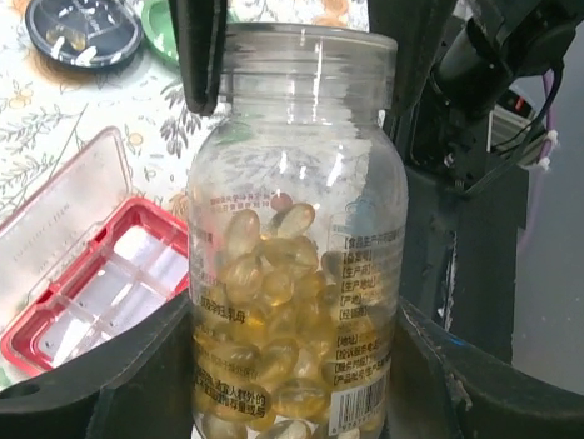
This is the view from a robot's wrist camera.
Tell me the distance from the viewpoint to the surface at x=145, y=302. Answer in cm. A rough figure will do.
29 cm from the camera.
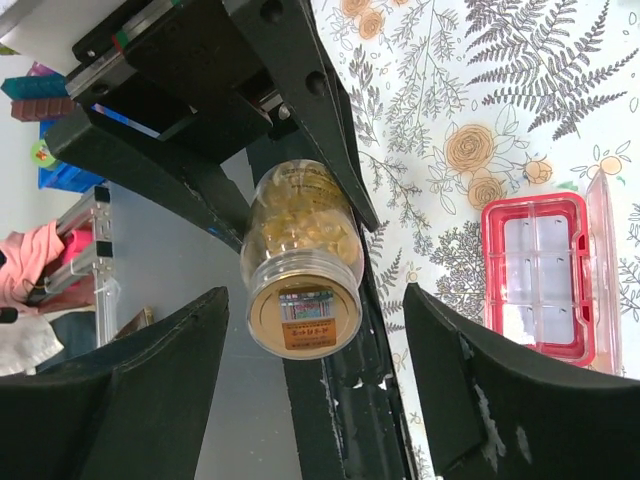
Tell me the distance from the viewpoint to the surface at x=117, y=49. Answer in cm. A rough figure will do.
13 cm from the camera.
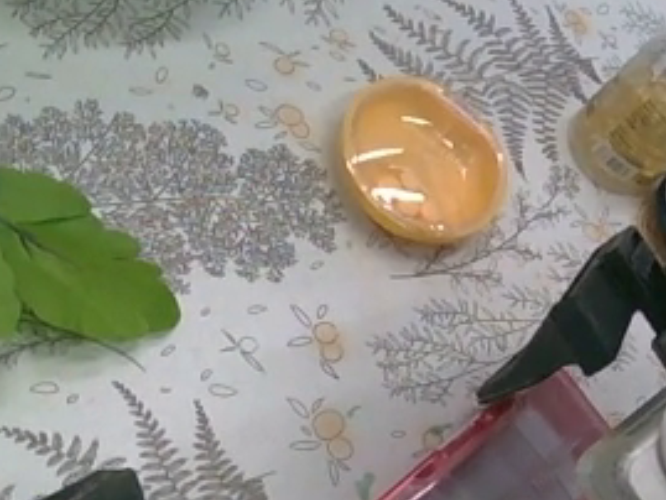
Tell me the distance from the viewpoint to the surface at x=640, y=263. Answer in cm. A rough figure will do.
31 cm from the camera.
